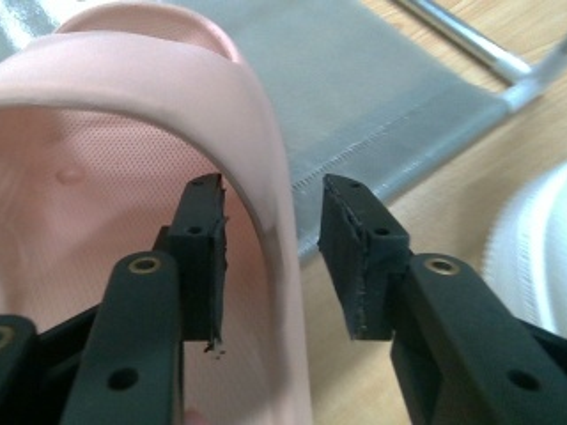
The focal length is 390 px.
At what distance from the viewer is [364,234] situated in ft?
0.279

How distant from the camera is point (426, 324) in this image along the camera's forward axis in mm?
68

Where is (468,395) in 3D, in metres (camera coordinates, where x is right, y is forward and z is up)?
(0.025, 0.054, -0.025)

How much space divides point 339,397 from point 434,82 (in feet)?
0.539

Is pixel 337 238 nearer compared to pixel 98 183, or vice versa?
pixel 337 238

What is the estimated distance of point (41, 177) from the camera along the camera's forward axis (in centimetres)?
13.5

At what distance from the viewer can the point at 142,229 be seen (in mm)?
152

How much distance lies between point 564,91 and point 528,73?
29 millimetres

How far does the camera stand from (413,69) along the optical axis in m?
0.214

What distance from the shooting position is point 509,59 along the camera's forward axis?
8.47 inches

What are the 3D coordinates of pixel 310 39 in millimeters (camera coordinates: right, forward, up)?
(15, 218, 97)

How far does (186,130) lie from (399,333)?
0.063 metres

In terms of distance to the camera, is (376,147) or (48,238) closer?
(48,238)

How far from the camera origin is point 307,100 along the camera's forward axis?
198 millimetres

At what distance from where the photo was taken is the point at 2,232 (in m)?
0.119

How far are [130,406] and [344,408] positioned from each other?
0.110 meters

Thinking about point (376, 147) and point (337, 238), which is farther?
point (376, 147)

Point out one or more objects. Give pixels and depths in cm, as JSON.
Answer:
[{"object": "rack", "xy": [369, 98], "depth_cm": 20.2}]
